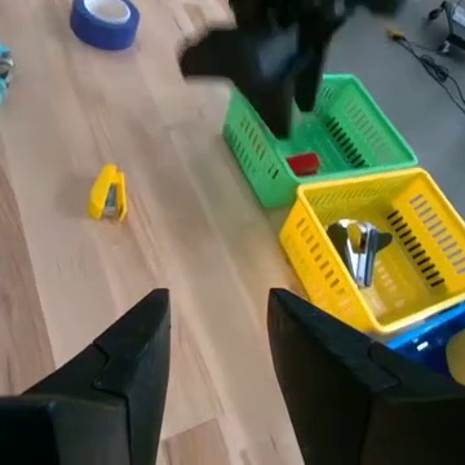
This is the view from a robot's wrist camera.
[request] which direction should the robot hand go, and how much, to face the green basket at pixel (348, 131) straight on
In centimetres, please. A rough figure will do.
[reply] right: 15 cm and up: 0 cm
[request] Q: lateral offset of the yellow basket at pixel (437, 269) from the end effector's fingertips. In centimetres, please. A rough figure will do.
[reply] right: 21 cm
[request] Is the gripper going to be short of the green basket at pixel (348, 131) even after moving 60 cm in the direction it points?
[reply] nope
[request] How much reach is still needed along the approach axis to get level with the yellow basket at pixel (437, 269) in centimetres? A rough figure will do.
[reply] 23 cm
